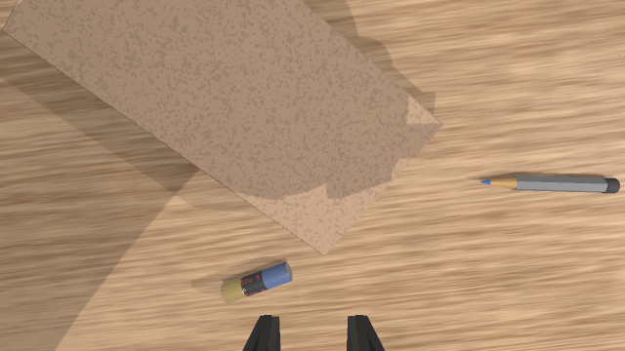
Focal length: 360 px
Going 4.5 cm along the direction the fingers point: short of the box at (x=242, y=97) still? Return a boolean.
true
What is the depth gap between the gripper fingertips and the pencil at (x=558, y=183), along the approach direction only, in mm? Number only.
133
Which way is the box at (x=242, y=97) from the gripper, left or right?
left
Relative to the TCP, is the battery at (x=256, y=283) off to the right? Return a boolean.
false
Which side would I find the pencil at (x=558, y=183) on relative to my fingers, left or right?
right
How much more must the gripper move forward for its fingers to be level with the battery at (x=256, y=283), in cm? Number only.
12.2
